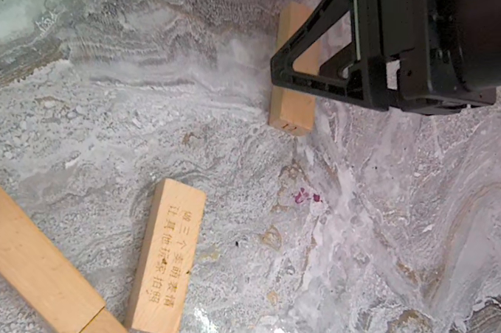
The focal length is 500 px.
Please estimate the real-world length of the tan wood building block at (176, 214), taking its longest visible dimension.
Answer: 7.3 centimetres.
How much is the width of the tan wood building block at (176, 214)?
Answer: 2.7 centimetres.
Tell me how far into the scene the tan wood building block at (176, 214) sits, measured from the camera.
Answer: 25.9 centimetres.
